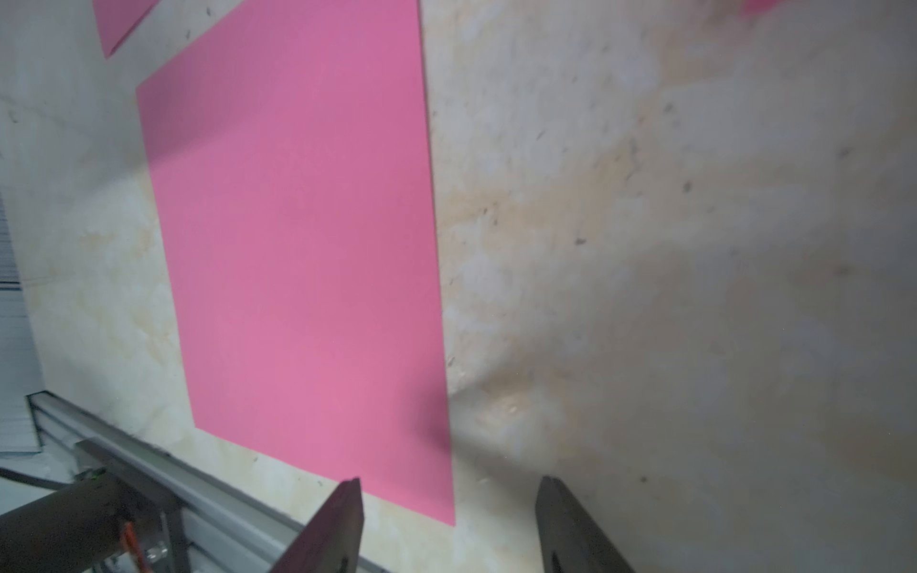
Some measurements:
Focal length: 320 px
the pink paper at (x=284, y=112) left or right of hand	left
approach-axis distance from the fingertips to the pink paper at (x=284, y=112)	8cm
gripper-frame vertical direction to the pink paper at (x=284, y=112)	up
